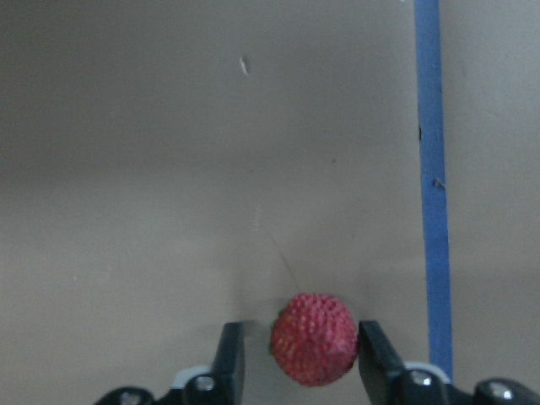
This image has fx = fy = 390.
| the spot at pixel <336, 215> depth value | 158 millimeters |
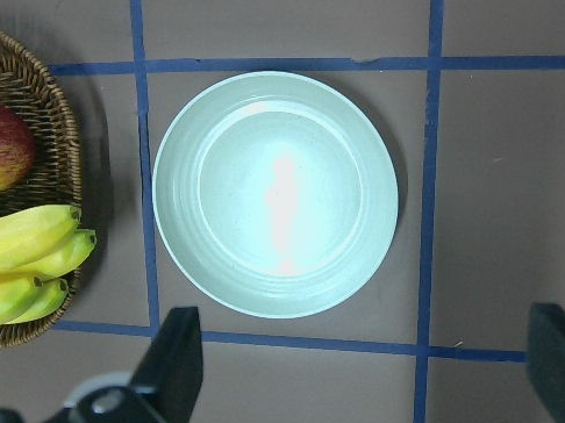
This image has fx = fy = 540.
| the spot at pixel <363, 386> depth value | 484 millimeters |
